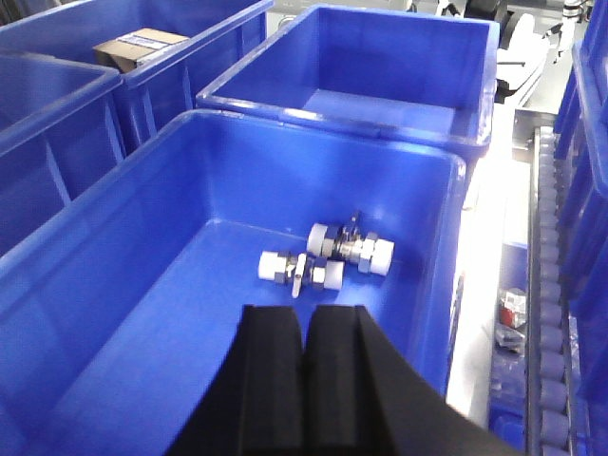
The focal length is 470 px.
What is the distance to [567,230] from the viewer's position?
1.932 ft

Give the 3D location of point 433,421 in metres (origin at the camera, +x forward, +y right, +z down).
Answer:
(0.074, 0.020, 0.032)

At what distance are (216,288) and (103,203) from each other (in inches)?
5.99

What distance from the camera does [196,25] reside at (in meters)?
0.995

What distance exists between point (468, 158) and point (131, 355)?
0.373 meters

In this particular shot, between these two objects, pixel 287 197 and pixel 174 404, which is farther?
pixel 287 197

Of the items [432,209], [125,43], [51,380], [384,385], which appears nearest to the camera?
[384,385]

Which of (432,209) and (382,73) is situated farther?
(382,73)

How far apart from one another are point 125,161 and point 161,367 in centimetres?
19.6

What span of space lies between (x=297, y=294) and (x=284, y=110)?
19.2 centimetres

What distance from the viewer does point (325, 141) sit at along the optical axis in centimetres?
51.4

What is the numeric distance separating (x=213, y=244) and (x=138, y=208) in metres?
0.112

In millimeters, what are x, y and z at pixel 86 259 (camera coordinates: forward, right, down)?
(407, -185, 40)

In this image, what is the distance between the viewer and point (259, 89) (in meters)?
0.598

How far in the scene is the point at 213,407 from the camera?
0.081m

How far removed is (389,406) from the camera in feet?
0.256

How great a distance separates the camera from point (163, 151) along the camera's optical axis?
0.498 meters

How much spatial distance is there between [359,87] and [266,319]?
2.743 ft

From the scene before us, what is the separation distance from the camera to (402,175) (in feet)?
1.650

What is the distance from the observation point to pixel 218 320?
1.557 feet

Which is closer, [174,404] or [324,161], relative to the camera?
[174,404]

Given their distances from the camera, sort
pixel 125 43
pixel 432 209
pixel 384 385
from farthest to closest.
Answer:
pixel 125 43
pixel 432 209
pixel 384 385

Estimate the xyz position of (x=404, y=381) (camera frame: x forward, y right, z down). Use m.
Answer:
(0.086, 0.019, 0.031)
